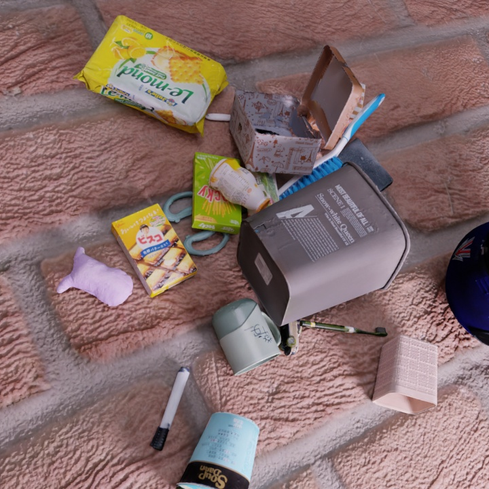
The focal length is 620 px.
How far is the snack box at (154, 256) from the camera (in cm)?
104.8
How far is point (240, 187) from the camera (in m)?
1.05
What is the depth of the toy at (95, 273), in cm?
99.3
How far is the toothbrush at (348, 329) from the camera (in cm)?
110.5
